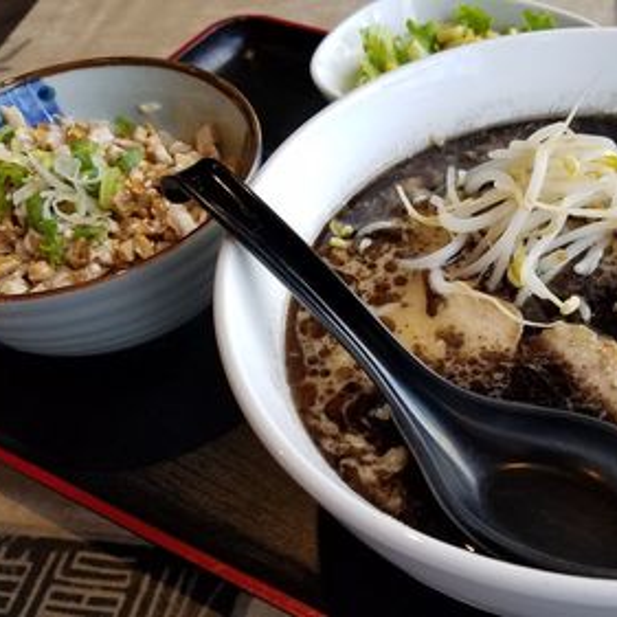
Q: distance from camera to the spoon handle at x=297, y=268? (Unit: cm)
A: About 34.6 centimetres
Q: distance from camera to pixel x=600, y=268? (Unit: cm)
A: About 38.5 centimetres
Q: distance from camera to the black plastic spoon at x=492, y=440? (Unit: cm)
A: About 33.7 centimetres
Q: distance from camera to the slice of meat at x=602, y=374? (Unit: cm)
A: About 35.0 centimetres
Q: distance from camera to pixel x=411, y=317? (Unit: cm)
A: About 37.7 centimetres
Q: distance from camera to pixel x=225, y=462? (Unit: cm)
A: About 37.9 centimetres
